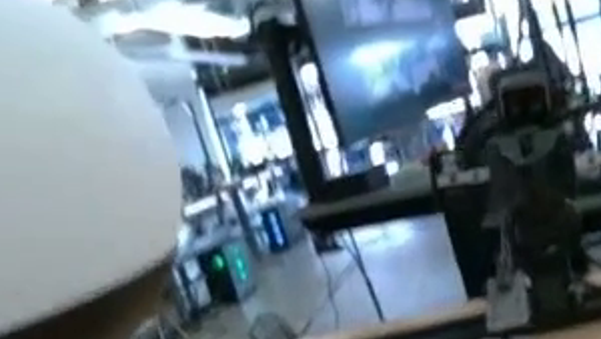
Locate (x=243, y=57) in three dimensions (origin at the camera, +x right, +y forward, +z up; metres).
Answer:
(-0.394, 5.273, 0.839)

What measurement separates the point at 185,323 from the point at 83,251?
4573 mm

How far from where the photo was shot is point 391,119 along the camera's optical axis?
4.724ft

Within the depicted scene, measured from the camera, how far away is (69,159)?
0.279 metres

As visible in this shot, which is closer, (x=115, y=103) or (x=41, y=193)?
(x=41, y=193)

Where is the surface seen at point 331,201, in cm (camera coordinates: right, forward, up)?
(7.0, 138.2, -6.8)

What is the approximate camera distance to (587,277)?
735mm

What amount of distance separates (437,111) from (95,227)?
143.2cm

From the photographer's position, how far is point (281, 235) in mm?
5237

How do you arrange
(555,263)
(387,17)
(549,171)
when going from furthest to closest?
(387,17)
(555,263)
(549,171)

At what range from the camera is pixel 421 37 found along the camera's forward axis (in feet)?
5.330

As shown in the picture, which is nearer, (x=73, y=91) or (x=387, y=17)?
(x=73, y=91)

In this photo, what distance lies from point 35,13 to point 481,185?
1.298 feet

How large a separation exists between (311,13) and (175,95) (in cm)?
409.5

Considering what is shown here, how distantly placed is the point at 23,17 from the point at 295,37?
1123 millimetres

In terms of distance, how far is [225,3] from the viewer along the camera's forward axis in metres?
5.283

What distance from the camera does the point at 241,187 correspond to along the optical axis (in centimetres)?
524.1

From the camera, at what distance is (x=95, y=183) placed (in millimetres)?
284

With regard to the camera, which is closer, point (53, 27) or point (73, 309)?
point (73, 309)

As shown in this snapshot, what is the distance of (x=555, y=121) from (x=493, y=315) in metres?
0.299

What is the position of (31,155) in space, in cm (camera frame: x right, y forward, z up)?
(-9.8, 27.1, 0.4)

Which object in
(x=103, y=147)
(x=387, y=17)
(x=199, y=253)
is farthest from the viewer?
(x=199, y=253)

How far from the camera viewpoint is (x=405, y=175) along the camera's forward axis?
137.3 centimetres
